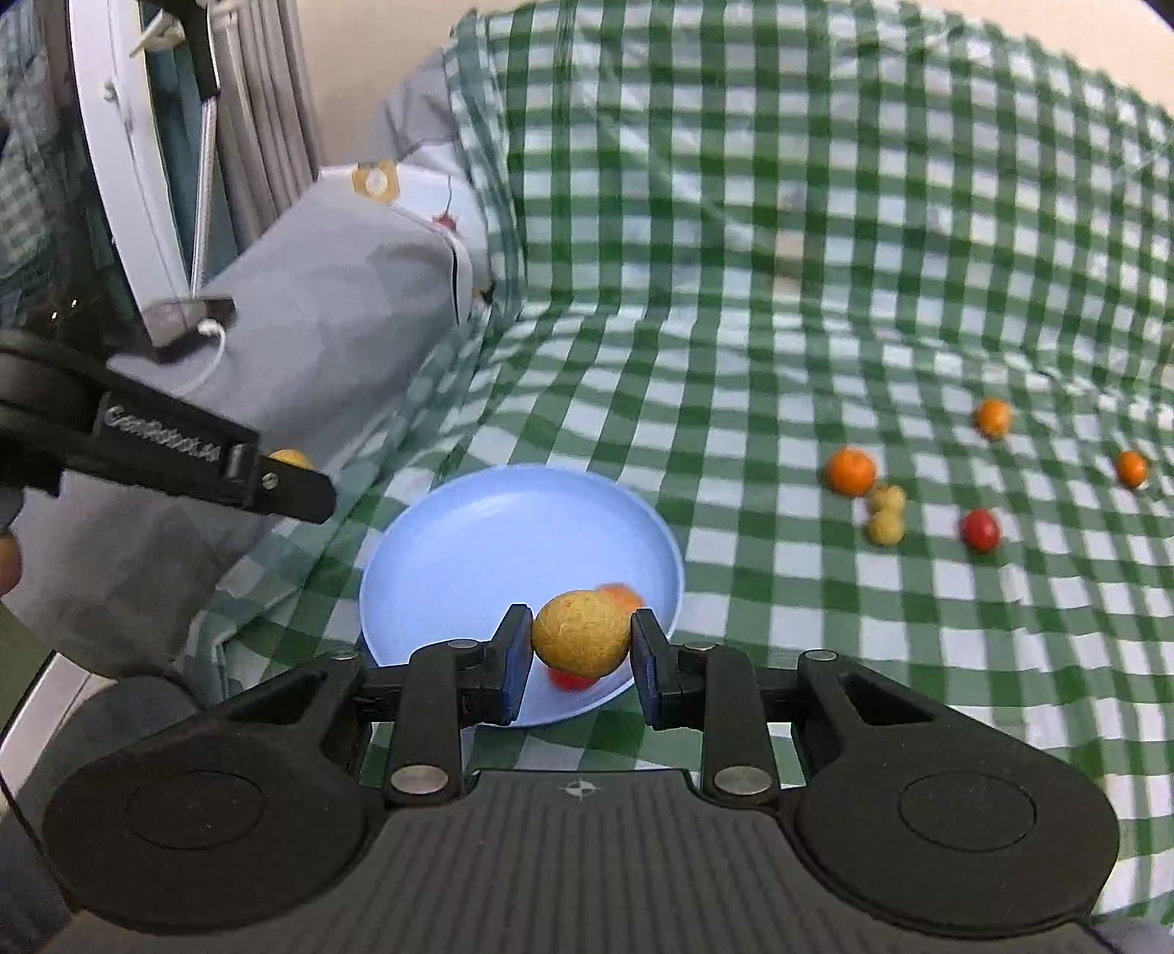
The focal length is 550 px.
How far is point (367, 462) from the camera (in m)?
0.41
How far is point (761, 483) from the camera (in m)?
0.41
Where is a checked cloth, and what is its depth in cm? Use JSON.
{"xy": [784, 233], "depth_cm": 55.7}
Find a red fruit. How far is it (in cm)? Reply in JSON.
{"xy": [980, 528], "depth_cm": 33.1}
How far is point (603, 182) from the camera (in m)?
0.58
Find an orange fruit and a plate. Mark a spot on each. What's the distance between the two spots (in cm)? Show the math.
Orange fruit: pixel (850, 468), depth ≈ 38.3 cm
Plate: pixel (495, 538), depth ≈ 37.7 cm
Offset across the image ≈ 26.8 cm
Depth offset = 38.3 - 37.7 = 0.6 cm
Straight-line distance = √(offset across the image² + depth offset²) = √(26.8² + 0.6²) = 26.8 cm
